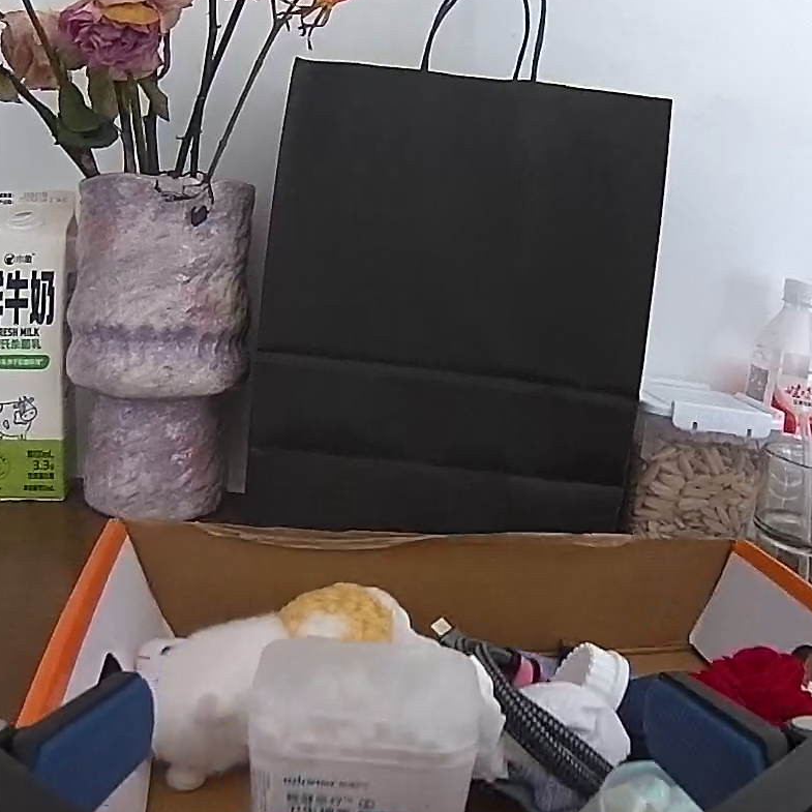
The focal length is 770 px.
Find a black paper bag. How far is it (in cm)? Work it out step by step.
Location: (460, 236)
Opposite edges: (265, 274), (647, 320)
Apparent size = sqrt((647 - 265)^2 + (320 - 274)^2) = 385 px
Actual size: about 25.0 cm
Depth = focal length * actual size / apparent size = 770 * 25.0 / 385 = 50.0 cm
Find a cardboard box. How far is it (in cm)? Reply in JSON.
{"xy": [662, 600], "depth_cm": 40.8}
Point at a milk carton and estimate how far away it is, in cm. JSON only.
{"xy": [24, 236], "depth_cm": 48.9}
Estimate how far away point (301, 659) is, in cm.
22.4
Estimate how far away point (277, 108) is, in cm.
54.5
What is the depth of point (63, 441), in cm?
54.1
